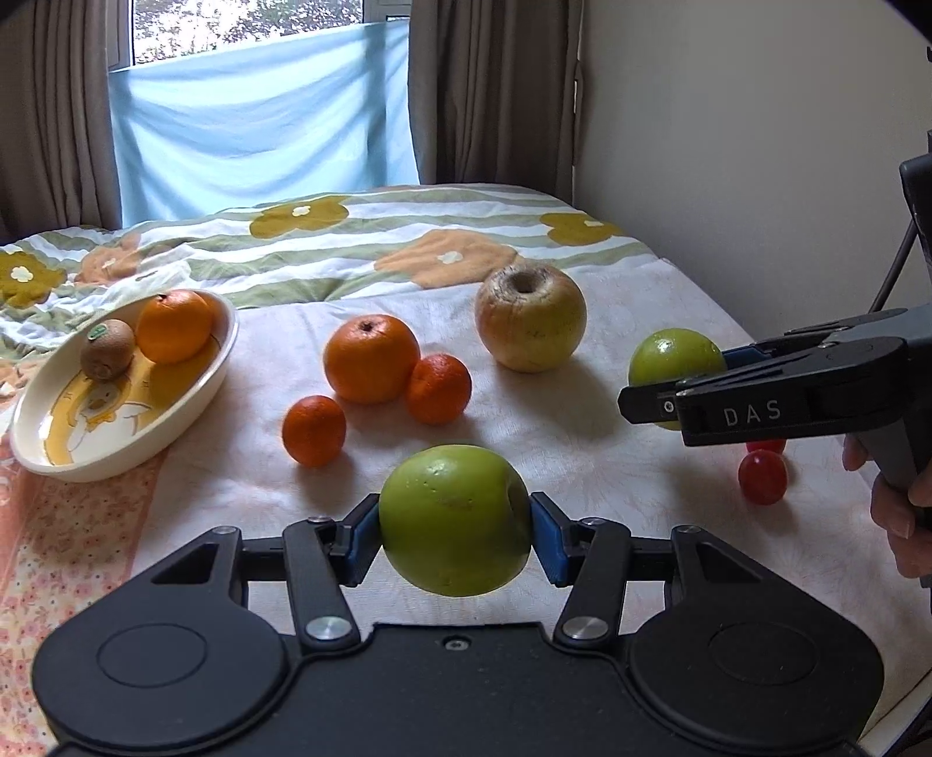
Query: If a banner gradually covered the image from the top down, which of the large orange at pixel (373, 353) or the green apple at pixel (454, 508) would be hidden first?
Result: the large orange
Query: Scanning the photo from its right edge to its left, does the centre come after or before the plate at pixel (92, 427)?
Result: before
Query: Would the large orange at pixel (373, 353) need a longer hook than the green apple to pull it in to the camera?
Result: yes
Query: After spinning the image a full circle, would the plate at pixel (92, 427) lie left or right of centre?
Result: left
